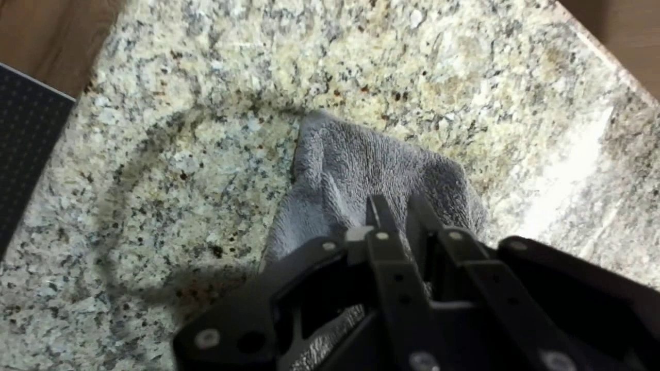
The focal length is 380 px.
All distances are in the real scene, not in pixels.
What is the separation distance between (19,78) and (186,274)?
1124 millimetres

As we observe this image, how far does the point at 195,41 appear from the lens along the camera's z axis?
0.258 metres

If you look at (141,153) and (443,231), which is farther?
(141,153)

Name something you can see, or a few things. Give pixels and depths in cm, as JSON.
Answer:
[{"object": "speckled counter", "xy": [258, 62], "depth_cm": 27.0}, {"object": "rumpled grey cloth", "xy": [360, 159], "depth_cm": 27.6}]

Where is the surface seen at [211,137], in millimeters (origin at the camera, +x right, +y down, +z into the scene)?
(-89, -36, 278)

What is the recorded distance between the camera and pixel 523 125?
333 millimetres

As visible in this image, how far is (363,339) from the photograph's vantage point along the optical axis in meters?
0.085

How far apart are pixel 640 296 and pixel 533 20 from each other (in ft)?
0.915

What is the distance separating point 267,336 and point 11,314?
307mm

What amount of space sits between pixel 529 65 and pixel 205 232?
300mm

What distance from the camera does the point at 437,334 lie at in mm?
76

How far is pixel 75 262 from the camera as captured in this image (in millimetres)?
283

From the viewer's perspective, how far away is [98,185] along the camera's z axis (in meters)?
0.271

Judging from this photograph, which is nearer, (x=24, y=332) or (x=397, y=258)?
(x=397, y=258)

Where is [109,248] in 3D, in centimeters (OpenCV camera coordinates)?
(-16.9, 4.7, 28.6)

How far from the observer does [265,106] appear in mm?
280

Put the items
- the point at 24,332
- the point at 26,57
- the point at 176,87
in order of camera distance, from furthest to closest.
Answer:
the point at 26,57, the point at 24,332, the point at 176,87

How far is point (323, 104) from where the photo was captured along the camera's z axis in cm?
28.9
